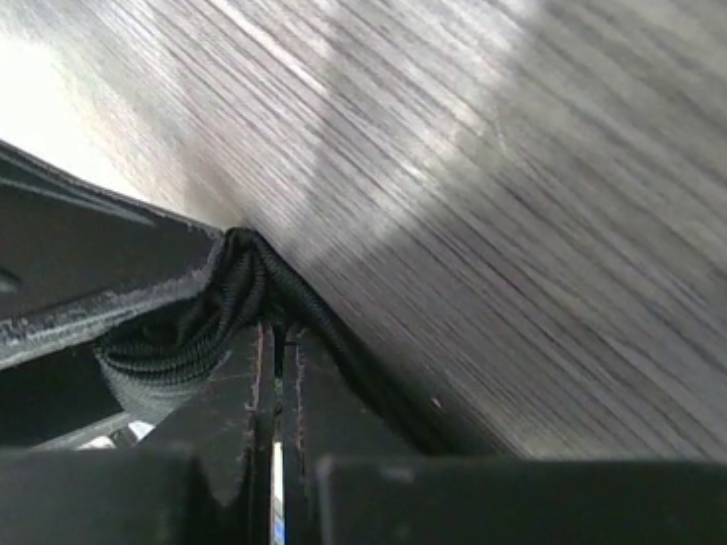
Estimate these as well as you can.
Of the spot at pixel <350, 350> and the spot at pixel <400, 168>, the one sitting further away is the spot at pixel <350, 350>.
The spot at pixel <319, 449> lies at roughly 3.3in from the camera.
Comparing how far the spot at pixel <307, 115> and the spot at pixel <38, 50> are from the camera, the nearer is the spot at pixel <307, 115>.
